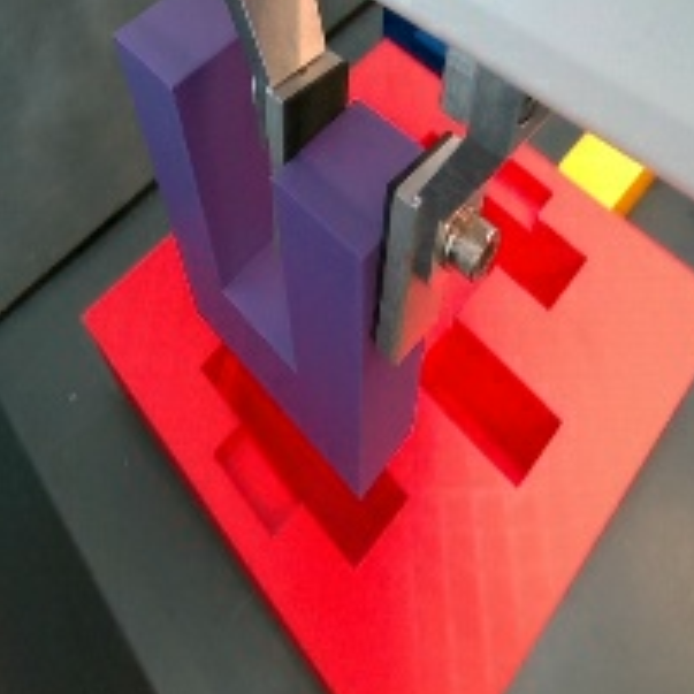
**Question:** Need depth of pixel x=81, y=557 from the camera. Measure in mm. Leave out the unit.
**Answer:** 271

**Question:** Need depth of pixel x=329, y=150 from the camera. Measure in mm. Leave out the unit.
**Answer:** 136

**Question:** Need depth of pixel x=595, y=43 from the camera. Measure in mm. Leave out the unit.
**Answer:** 65

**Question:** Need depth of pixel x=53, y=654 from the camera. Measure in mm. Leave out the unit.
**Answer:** 208

